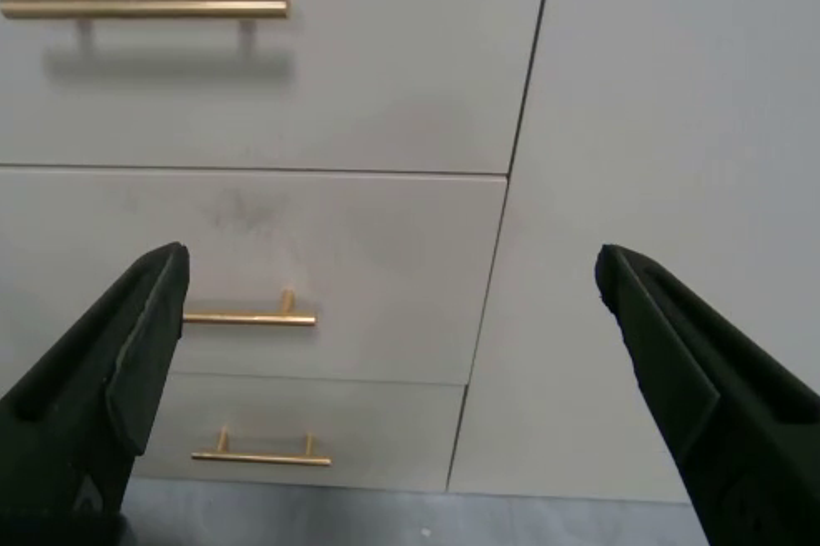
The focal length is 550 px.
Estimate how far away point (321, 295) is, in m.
0.484
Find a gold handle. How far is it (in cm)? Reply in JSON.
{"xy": [72, 5], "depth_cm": 30.6}
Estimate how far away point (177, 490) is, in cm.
76.0
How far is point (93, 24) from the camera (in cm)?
32.7
